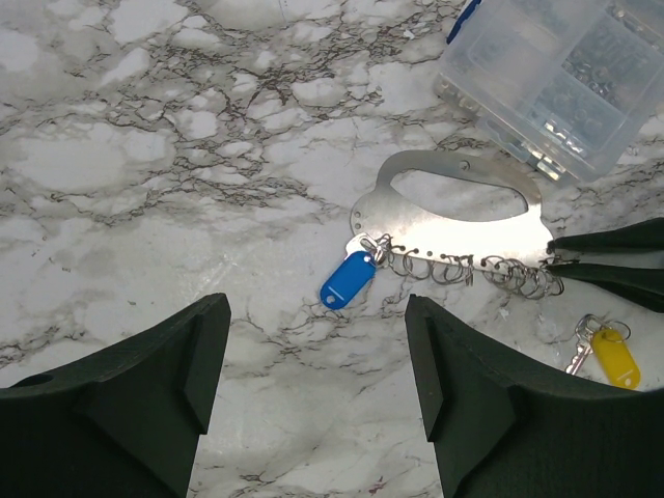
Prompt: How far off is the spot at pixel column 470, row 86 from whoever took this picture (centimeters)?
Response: I'd say 27 cm.

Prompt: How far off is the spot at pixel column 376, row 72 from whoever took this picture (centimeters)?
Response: I'd say 31 cm.

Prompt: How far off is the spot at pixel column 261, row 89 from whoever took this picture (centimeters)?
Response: I'd say 30 cm.

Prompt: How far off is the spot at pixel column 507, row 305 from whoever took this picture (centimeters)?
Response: I'd say 29 cm.

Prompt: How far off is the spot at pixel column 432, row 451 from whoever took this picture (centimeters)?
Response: I'd say 29 cm.

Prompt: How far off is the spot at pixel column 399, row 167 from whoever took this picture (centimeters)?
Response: I'd say 30 cm.

